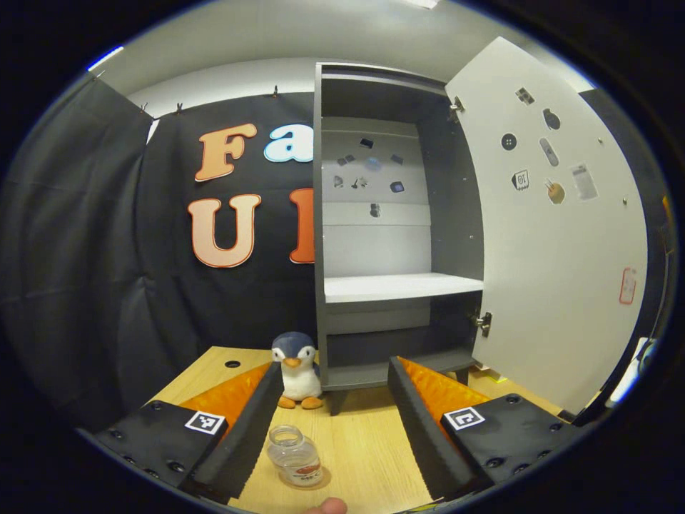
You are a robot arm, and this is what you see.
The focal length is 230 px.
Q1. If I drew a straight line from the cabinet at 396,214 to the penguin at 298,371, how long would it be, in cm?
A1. 57.6 cm

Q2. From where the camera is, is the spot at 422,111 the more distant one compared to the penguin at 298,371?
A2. yes

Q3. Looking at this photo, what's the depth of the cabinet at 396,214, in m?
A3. 0.701 m

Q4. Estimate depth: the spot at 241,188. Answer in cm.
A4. 83.5 cm

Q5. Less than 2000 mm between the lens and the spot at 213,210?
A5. yes

